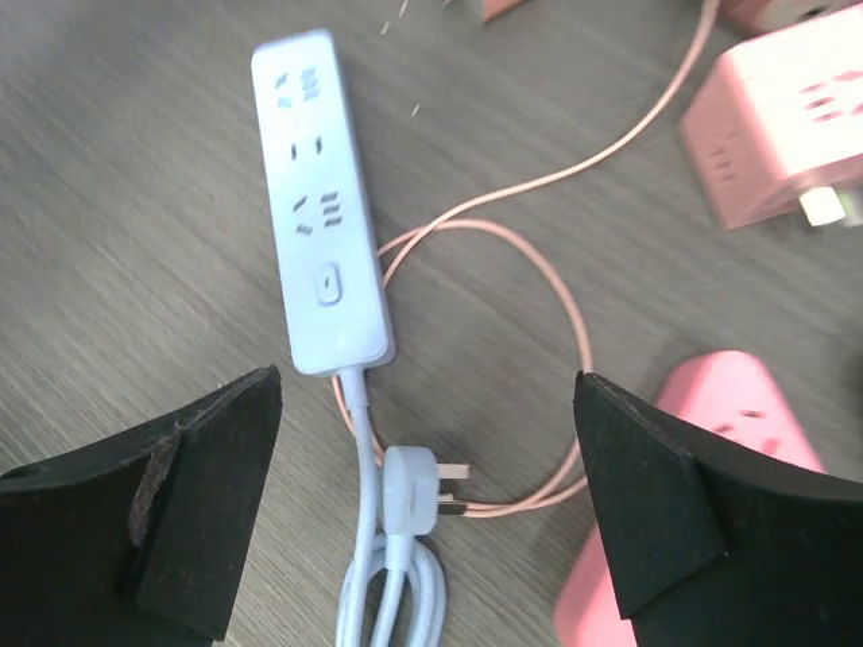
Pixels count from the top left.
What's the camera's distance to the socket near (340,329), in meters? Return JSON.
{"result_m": 0.23}
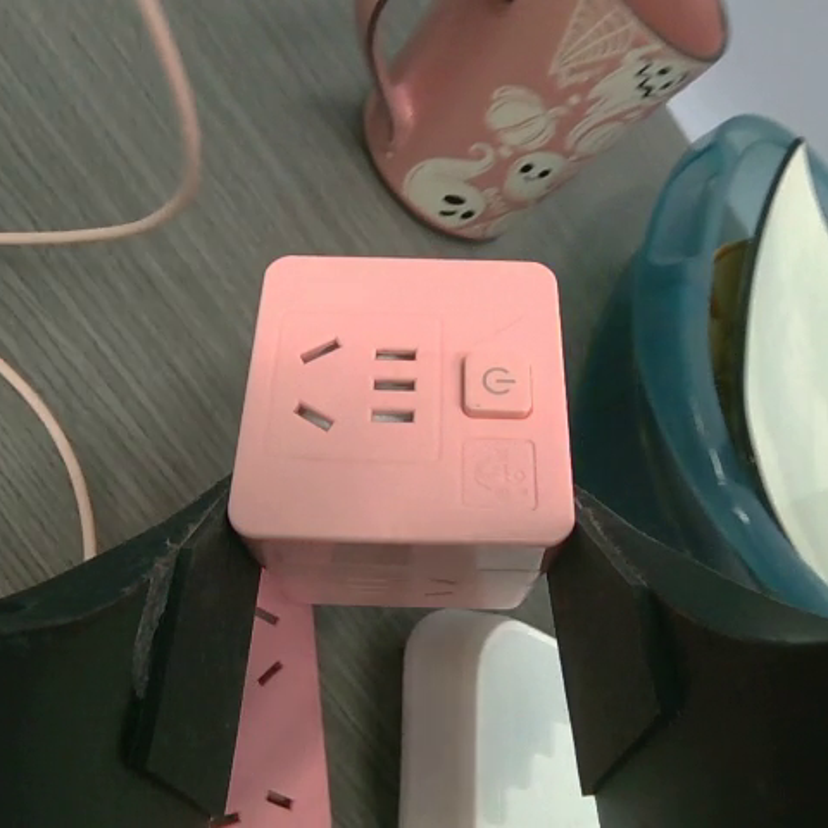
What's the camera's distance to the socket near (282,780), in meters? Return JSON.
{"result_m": 0.16}
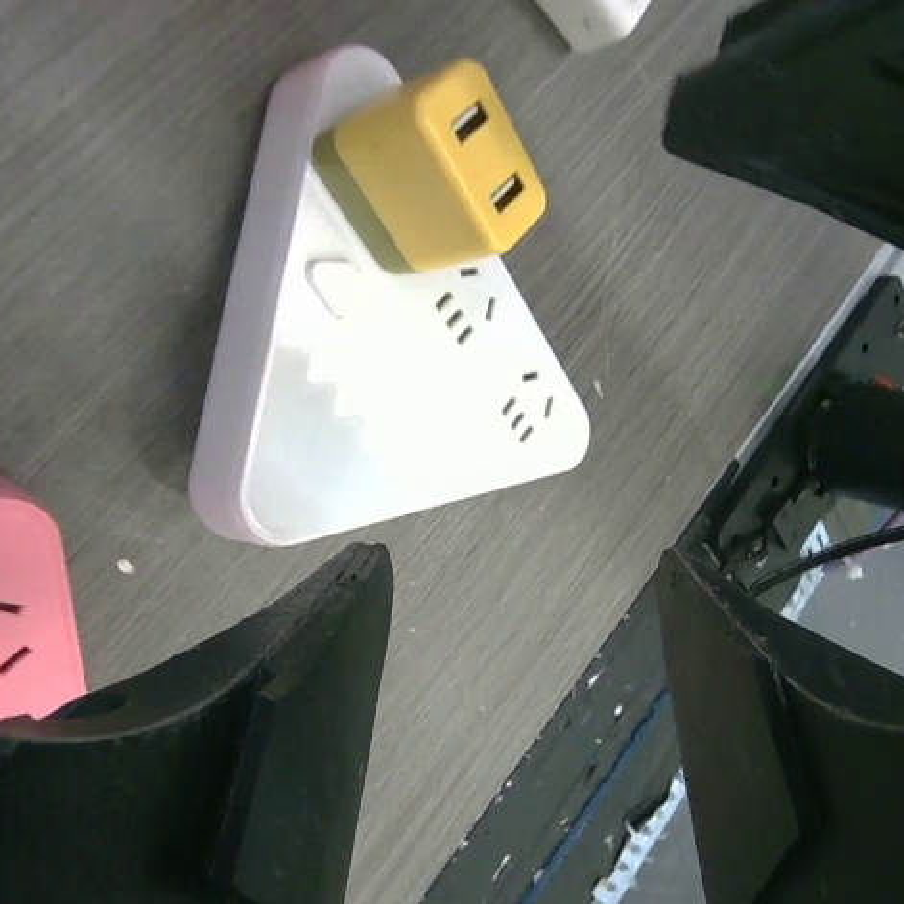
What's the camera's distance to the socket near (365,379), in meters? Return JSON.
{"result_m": 0.20}
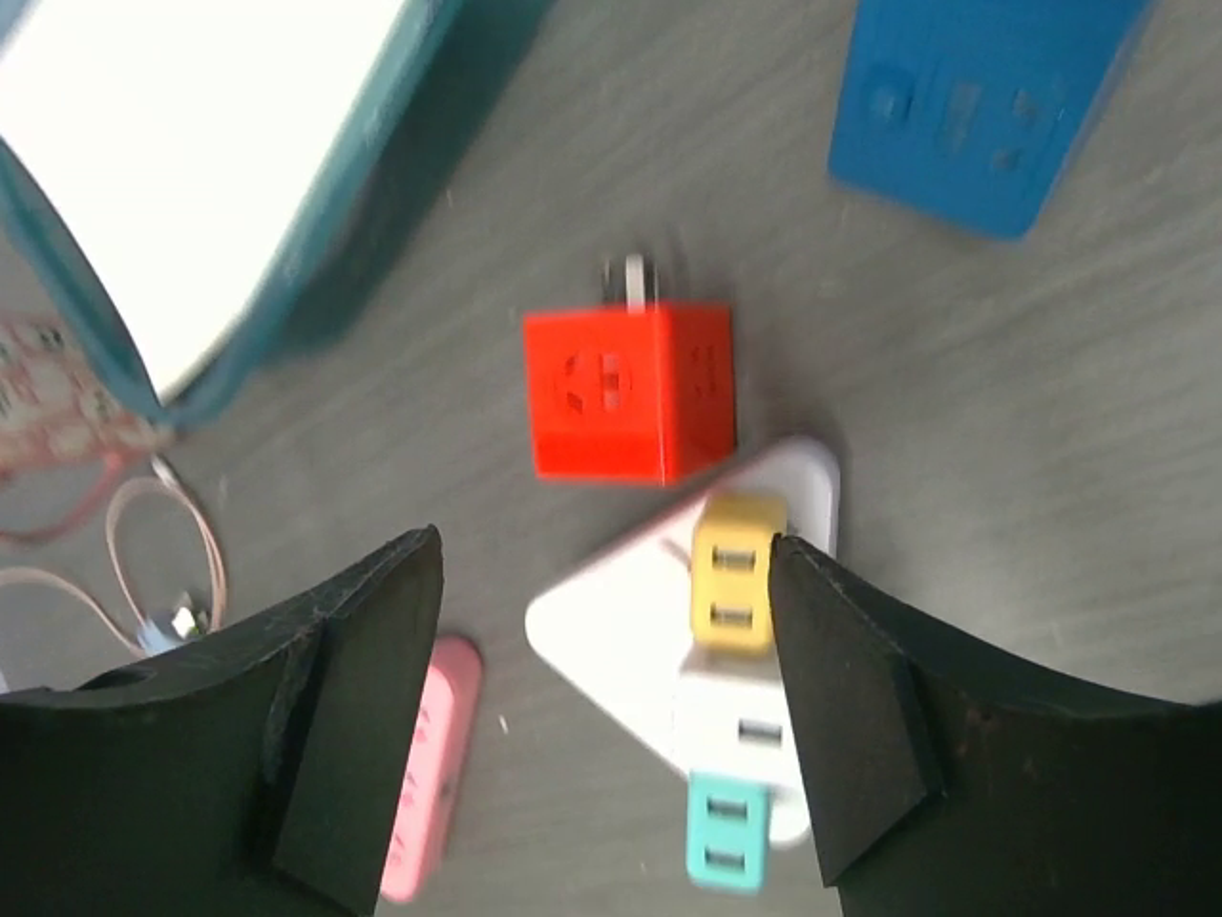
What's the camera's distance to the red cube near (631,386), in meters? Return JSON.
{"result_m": 0.25}
